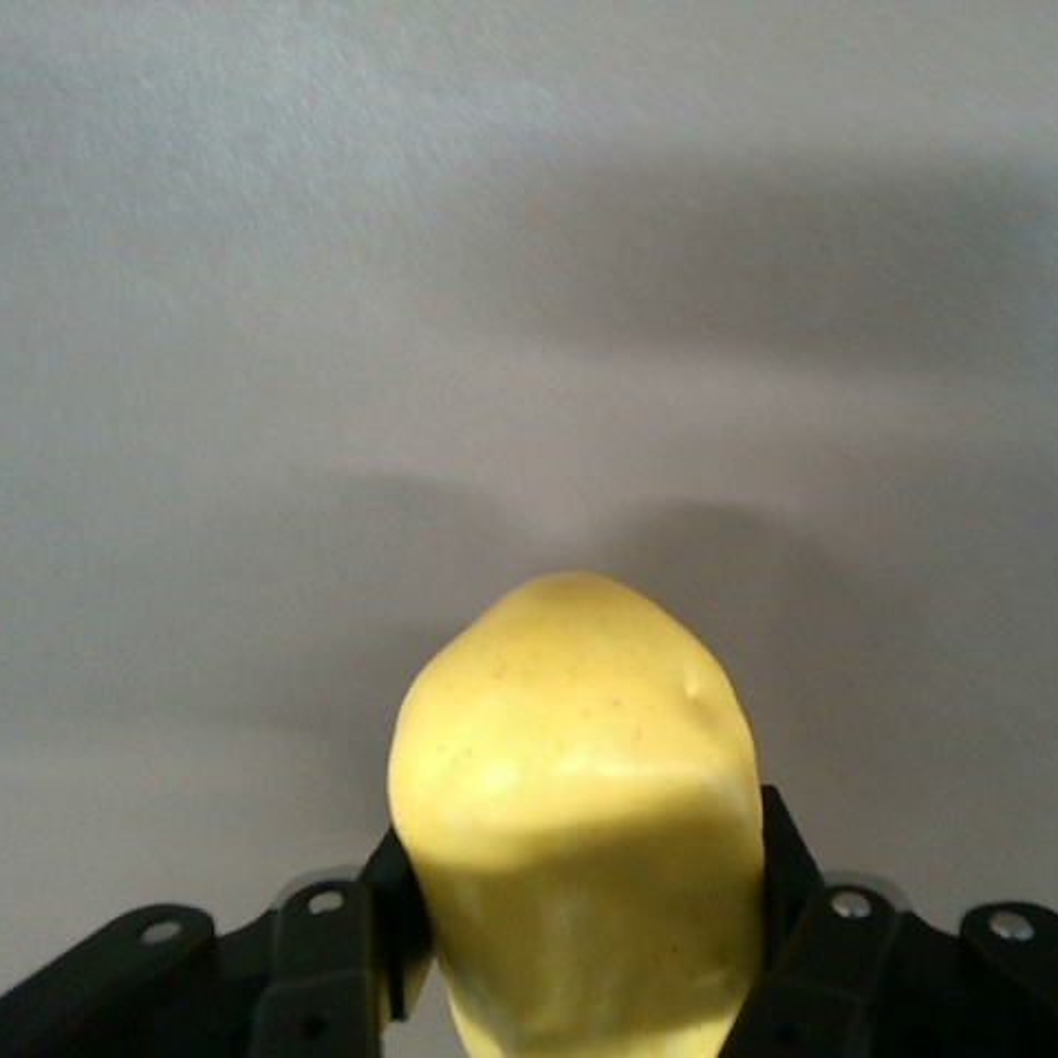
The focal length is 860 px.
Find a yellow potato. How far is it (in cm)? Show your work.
Location: (576, 787)
Opposite edges: (393, 815), (759, 815)
Span in the image = 759 - 393 = 366 px
True span: about 5.4 cm
Depth = focal length * true span / span in the image = 860 * 5.4 / 366 = 12.7 cm
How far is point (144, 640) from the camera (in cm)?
17.8
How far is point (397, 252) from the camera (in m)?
0.150
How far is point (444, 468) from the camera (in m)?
0.164
